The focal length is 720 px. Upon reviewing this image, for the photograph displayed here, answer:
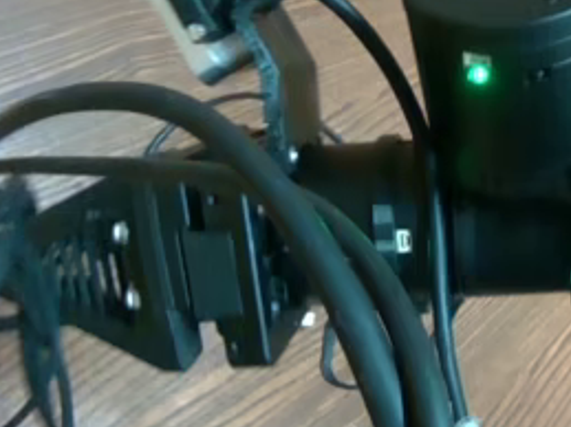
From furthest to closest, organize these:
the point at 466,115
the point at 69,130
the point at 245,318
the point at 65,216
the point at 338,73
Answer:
the point at 338,73 → the point at 69,130 → the point at 65,216 → the point at 245,318 → the point at 466,115

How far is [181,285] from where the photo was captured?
227 mm

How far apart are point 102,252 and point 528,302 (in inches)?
19.31

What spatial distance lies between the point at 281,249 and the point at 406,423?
0.159 meters

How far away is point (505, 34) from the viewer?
0.532 feet

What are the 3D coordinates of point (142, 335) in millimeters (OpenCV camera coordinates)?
(-42, 38, 237)

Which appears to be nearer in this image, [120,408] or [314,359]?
[120,408]

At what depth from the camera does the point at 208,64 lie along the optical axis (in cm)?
23.8

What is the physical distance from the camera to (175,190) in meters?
0.220

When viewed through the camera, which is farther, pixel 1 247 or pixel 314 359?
pixel 314 359

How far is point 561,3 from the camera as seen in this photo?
160mm

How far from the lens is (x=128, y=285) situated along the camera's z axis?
239 millimetres

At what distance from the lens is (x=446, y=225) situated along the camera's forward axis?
0.725 feet

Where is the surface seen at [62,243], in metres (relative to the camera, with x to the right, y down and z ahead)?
(-0.069, 0.010, 0.249)

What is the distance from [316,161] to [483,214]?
59 millimetres

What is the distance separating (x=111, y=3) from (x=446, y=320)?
411 mm

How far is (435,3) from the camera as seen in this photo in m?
0.172

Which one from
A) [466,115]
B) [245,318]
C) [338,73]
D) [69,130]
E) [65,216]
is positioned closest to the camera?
[466,115]

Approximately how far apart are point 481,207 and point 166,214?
94 millimetres

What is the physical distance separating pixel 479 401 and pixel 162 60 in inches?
14.43

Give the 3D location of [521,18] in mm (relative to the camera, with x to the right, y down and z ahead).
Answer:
(55, -46, 160)

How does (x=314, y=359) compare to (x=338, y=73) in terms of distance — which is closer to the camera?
(x=314, y=359)

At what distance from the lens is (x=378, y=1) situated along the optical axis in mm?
664
